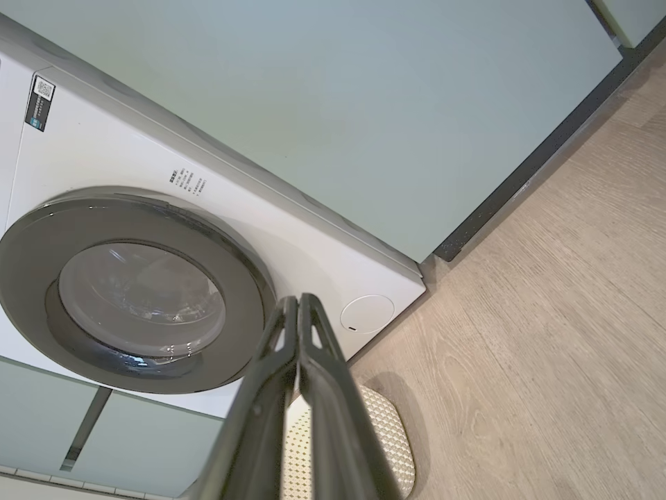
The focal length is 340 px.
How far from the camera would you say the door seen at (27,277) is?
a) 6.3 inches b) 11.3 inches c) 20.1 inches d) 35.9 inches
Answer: c
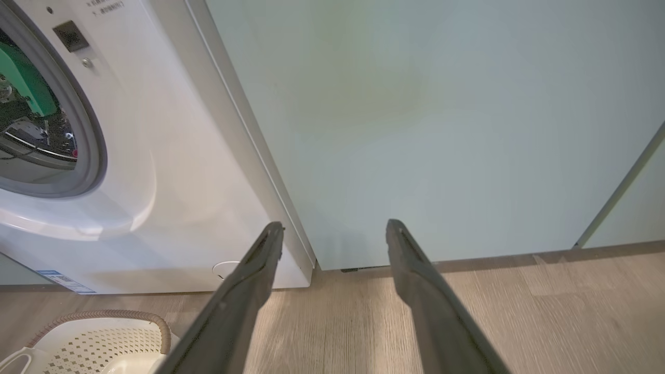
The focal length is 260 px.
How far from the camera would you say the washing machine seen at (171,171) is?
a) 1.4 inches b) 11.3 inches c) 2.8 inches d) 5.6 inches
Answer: b
